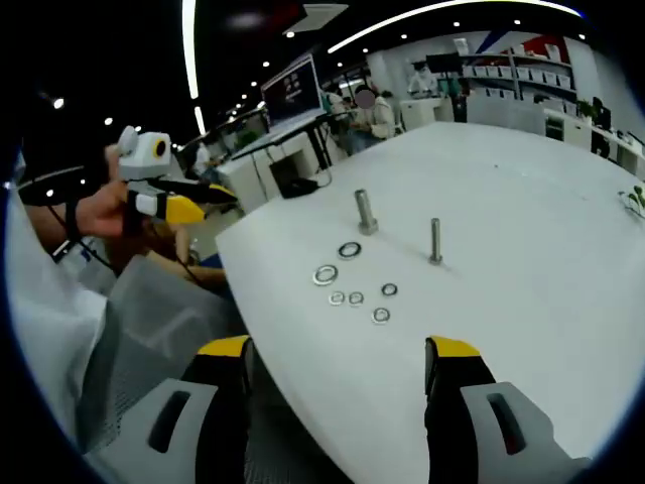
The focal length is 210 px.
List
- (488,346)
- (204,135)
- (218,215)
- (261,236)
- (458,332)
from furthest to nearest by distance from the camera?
(204,135), (218,215), (261,236), (458,332), (488,346)

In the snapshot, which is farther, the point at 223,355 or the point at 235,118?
the point at 235,118

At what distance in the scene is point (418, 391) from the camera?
0.452ft

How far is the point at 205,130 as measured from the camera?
3878 mm

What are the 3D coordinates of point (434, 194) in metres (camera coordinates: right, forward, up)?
(0.198, 0.363, 0.099)

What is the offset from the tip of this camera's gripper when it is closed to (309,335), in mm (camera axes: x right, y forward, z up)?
(-26, 96, -36)

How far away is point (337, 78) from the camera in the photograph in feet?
11.527

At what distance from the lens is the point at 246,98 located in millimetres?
3881

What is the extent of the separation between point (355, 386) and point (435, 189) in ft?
1.223

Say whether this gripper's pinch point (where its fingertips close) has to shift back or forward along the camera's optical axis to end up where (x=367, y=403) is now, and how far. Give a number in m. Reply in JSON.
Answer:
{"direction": "forward", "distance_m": 0.019}

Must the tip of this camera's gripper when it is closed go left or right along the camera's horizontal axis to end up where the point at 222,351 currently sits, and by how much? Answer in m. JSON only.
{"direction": "left", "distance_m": 0.053}

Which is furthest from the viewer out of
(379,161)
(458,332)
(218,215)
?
(218,215)

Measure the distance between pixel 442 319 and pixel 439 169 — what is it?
0.394 metres

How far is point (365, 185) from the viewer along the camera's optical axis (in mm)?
487

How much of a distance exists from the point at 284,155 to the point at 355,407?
7.159 ft

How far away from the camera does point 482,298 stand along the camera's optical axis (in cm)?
18.0

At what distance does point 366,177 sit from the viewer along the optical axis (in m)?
0.524

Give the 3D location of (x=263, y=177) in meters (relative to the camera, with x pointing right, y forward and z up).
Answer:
(-0.663, 1.988, 0.681)

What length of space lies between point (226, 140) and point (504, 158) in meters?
5.137

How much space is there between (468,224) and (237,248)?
1.477 ft

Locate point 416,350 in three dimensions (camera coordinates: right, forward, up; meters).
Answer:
(0.080, 0.169, -0.096)

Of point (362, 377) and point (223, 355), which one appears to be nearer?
point (223, 355)

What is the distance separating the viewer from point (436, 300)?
20.2cm

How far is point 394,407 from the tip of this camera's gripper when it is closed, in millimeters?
87

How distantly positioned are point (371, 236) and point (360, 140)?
7.288 ft

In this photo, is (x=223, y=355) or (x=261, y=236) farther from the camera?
(x=261, y=236)

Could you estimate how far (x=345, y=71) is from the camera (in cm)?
346.1
